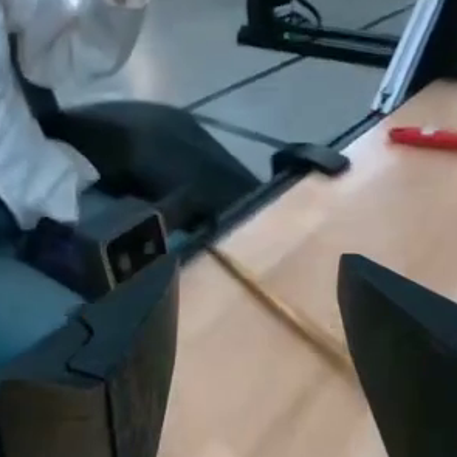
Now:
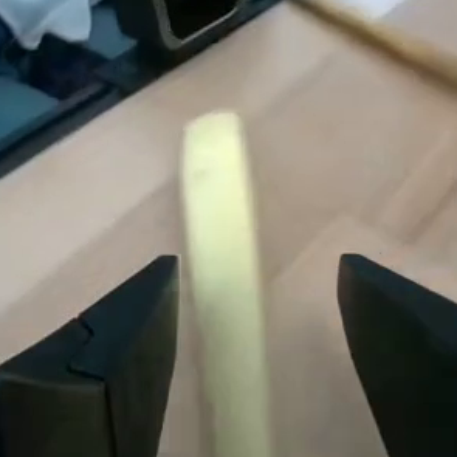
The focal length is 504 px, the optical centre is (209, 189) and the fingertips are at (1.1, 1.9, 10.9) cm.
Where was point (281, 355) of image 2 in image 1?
out of view
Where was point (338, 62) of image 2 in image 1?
[237, 309]
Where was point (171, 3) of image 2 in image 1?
[118, 275]
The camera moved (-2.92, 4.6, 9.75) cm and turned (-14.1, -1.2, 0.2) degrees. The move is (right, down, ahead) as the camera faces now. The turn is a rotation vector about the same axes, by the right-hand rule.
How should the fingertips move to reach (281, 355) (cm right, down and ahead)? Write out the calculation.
Match in image 1: out of view, so can't triangulate
Depth ~ 11.4 cm
Right of the camera = (x - centre x) * depth / focal length = (281 - 209) * 11.4 / 504 = 1.6 cm
Down from the camera = (y - centre y) * depth / focal length = (355 - 189) * 11.4 / 504 = 3.8 cm
Offset = (right, down, depth) - fingertips = (1.6, 3.8, 11.4) - (1.1, 1.9, 10.9) = (0.5, 1.9, 0.5) cm
Between the fingers? no
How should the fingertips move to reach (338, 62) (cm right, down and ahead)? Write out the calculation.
Match in image 1: (237, 309)
Lens distortion: small
With the camera's turn undone = (237, 309) rotated by (14.1, 1.2, -0.2) degrees = (247, 183)
Shift in y = 183 - 62 = 121 px
Pixels from centre = 183 - 189 = -6 px
Depth = (focal length * move down - pixels from centre * move ahead) / shift = (504 * 4.6 - (-6) * 9.75) / 121 = (2318.4 - (-58.5)) / 121 = 2376.9 / 121 = 19.6 cm
Right of the camera = (x - centre x) * depth / focal length = (338 - 209) * 19.6 / 504 = 5.0 cm
Down from the camera = (y - centre y) * depth / focal length = (62 - 189) * 19.6 / 504 = -4.9 cm
Offset = (right, down, depth) - fingertips = (5.0, -4.9, 19.6) - (1.1, 1.9, 10.9) = (3.9, -6.8, 8.7) cm
Between the fingers? no
